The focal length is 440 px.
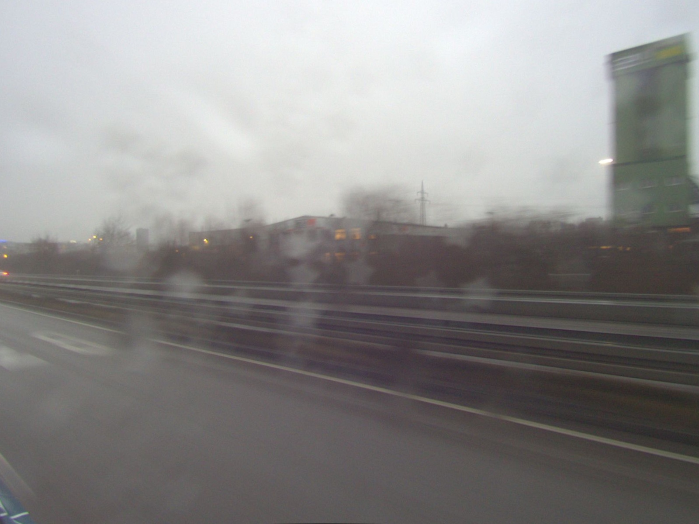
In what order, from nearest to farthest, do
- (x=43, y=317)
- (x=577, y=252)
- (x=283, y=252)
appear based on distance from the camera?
(x=43, y=317) → (x=577, y=252) → (x=283, y=252)

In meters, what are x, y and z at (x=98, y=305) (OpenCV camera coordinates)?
(-8.06, 1.37, 13.62)

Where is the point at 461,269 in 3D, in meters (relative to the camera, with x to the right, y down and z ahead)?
(5.27, 0.36, 20.95)

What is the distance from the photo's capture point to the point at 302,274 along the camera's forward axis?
91.9ft

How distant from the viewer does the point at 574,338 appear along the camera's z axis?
562 centimetres

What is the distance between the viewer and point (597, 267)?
17719 mm

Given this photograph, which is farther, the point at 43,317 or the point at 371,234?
the point at 371,234

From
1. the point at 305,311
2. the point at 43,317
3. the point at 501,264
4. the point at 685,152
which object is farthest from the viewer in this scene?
the point at 685,152

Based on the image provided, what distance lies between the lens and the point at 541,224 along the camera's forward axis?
23051mm

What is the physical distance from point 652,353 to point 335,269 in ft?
72.3

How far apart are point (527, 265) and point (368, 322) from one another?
536 inches

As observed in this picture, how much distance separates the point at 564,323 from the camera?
5.45 m

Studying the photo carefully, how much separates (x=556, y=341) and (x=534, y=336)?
354mm

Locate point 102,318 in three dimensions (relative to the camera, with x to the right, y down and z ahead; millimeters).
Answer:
(-7410, 1642, 12742)

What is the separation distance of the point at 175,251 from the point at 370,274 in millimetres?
26981

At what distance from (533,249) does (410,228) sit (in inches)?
350

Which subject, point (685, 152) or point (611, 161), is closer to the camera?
point (685, 152)

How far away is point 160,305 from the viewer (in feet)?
36.2

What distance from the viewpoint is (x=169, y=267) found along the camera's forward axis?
42.7m

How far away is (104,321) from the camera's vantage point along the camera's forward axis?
12536mm

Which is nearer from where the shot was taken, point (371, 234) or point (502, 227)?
point (502, 227)

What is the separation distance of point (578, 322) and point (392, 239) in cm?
2157

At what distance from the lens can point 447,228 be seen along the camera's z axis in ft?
81.4
